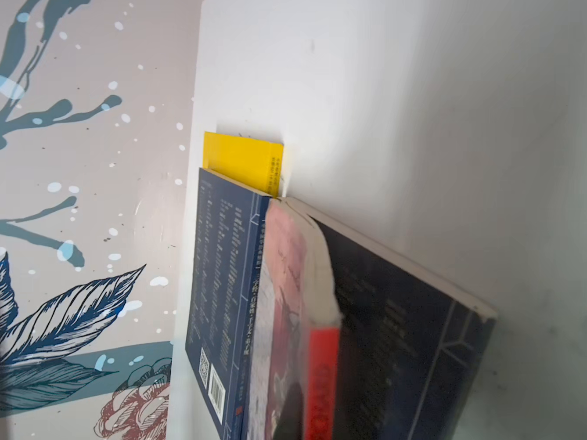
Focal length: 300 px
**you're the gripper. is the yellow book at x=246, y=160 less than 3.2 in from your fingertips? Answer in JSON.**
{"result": false}

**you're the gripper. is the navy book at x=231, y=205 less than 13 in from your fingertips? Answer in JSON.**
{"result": true}

